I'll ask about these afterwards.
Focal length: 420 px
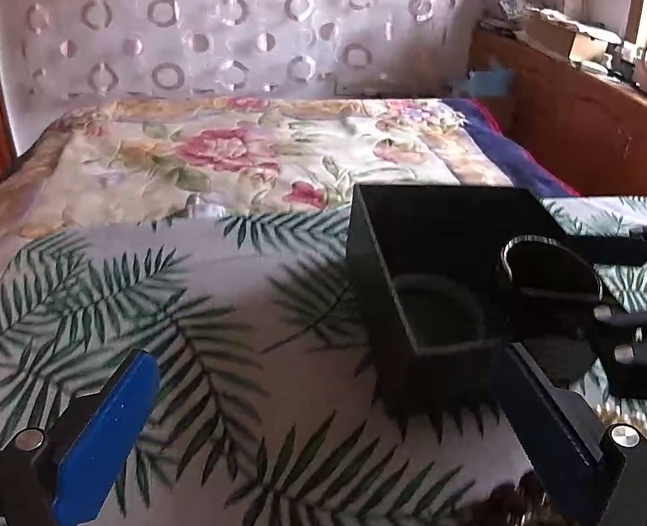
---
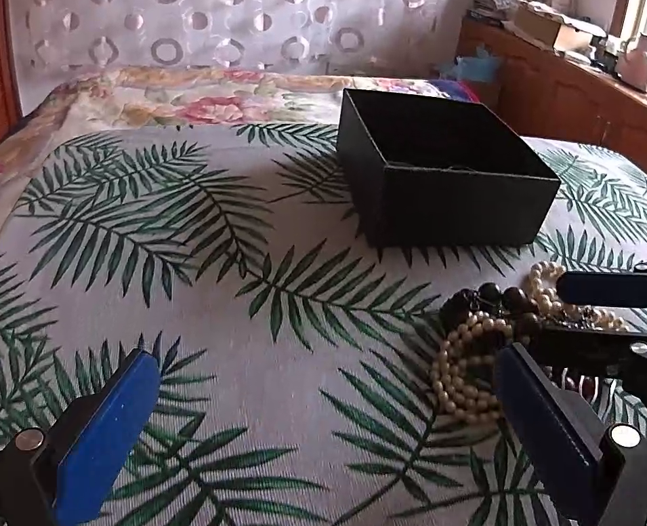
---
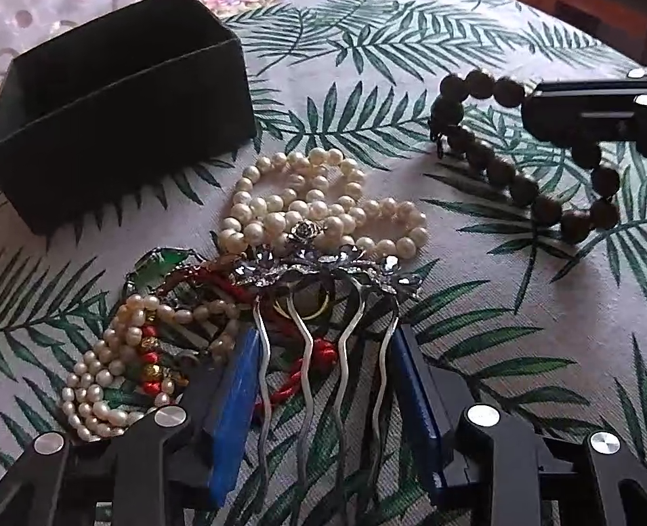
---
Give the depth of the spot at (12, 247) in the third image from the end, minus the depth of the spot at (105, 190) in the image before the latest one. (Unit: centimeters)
31.2
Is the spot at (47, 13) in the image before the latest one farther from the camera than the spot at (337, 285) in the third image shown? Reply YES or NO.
YES
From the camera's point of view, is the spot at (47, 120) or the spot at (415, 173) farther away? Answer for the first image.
spot at (47, 120)
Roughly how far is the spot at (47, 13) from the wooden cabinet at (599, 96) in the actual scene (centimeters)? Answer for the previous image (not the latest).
249.2
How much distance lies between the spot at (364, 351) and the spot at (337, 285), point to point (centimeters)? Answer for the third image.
2.7
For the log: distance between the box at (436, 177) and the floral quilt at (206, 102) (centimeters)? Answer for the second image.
107.4
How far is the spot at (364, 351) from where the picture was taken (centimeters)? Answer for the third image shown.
13.4
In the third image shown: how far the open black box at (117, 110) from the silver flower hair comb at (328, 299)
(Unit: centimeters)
11.6
